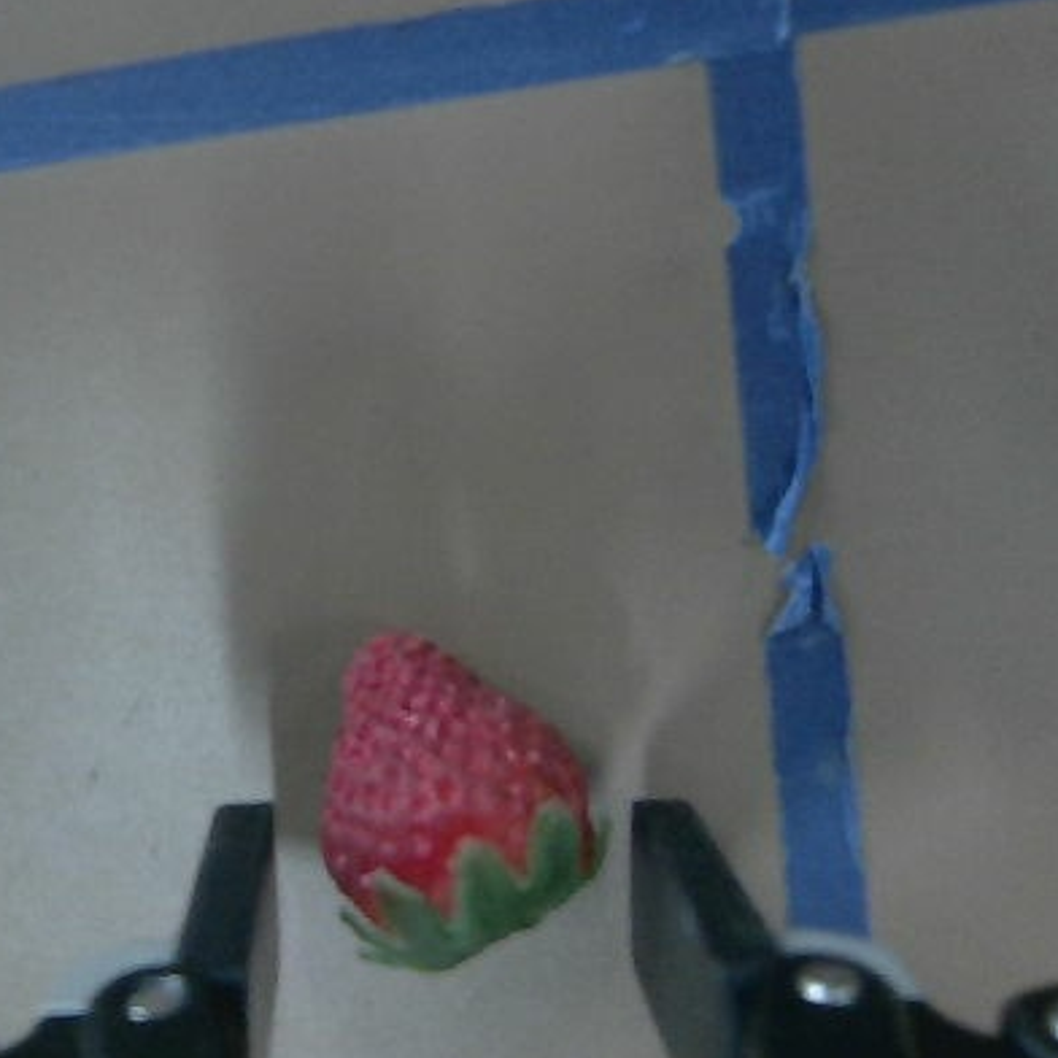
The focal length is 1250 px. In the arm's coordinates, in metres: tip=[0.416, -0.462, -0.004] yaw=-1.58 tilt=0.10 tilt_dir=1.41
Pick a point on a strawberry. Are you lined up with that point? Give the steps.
Strawberry: at (457, 827)
Spot straight below the gripper: (452, 876)
Offset right in the image ≈ 0.002 m
Offset up in the image ≈ 0.017 m
Image right, in the arm's axes = (cos(yaw), sin(yaw)) = (cos(-1.58), sin(-1.58)) = (-0.009, -1.000)
Image up, in the arm's axes = (-sin(yaw), cos(yaw)) = (1.000, -0.009)
Move = offset right * image right + offset up * image up = 0.002 * (-0.009, -1.000) + 0.017 * (1.000, -0.009) = (0.017, -0.002) m
New position = tip + move = (0.416, -0.462) + (0.017, -0.002) = (0.433, -0.464) m
Length of the move = sqrt(0.017^2 + (-0.002)^2) = 0.017 m
Lined up (within 0.02 m)? 0.017 < 0.02, so yes
